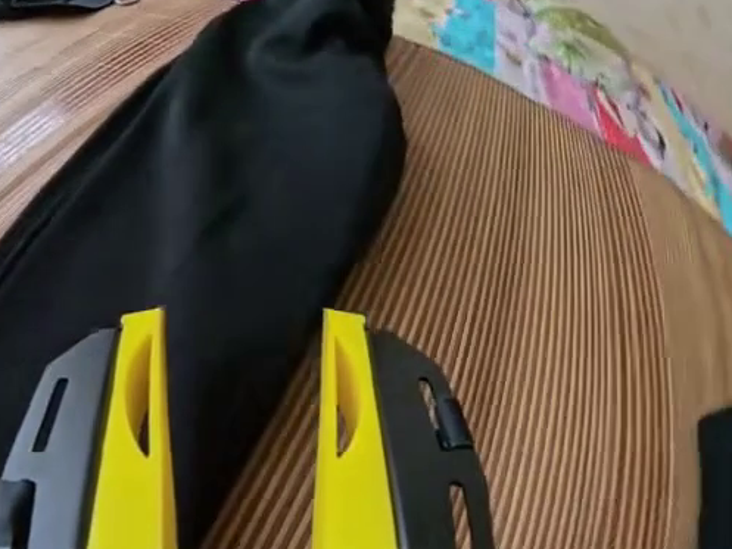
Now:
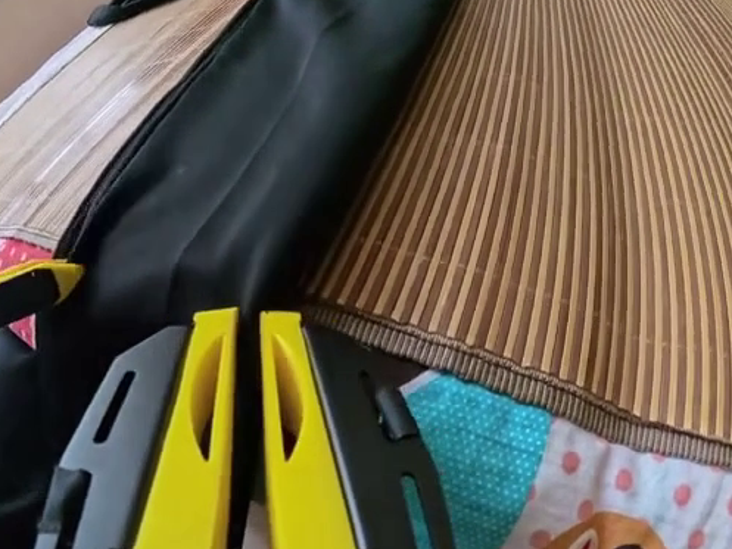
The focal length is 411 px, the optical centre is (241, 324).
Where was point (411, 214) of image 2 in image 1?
out of view
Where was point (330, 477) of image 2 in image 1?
moved
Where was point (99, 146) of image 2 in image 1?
out of view
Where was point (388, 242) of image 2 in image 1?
out of view
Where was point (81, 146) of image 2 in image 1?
out of view
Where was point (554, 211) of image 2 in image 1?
out of view
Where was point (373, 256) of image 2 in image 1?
out of view
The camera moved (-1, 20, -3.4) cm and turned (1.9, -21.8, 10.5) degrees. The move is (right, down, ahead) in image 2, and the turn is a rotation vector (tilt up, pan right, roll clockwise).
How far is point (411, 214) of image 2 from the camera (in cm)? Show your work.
Match in image 1: out of view, so can't triangulate
Depth ≈ 18.7 cm
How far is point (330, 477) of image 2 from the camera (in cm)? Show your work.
Match in image 1: it moved, so can't triangulate
Depth ≈ 7.2 cm
